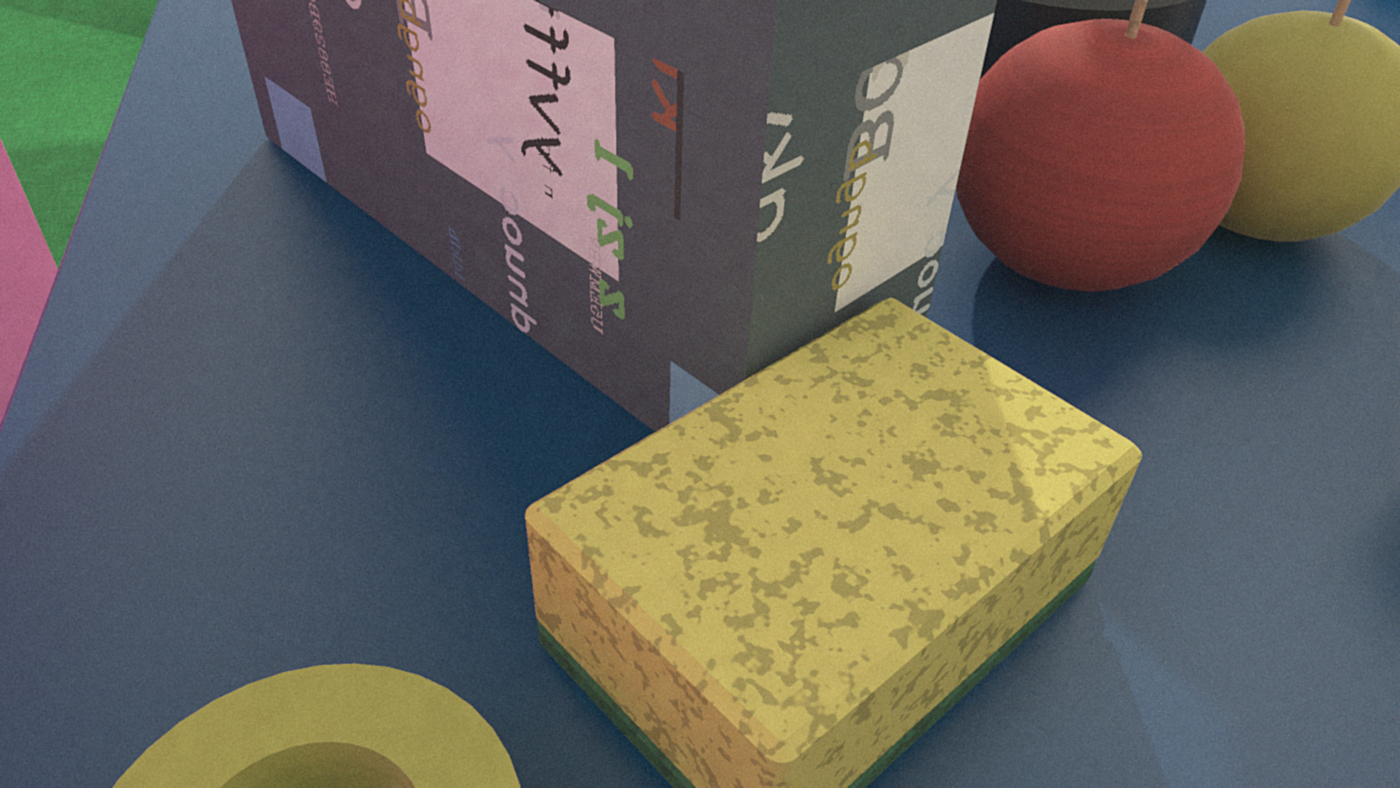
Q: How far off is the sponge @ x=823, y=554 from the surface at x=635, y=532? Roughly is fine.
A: 3 centimeters
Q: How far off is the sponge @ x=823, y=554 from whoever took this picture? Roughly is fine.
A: 16 centimeters
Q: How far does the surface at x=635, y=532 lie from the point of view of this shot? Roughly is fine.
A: 16 centimeters
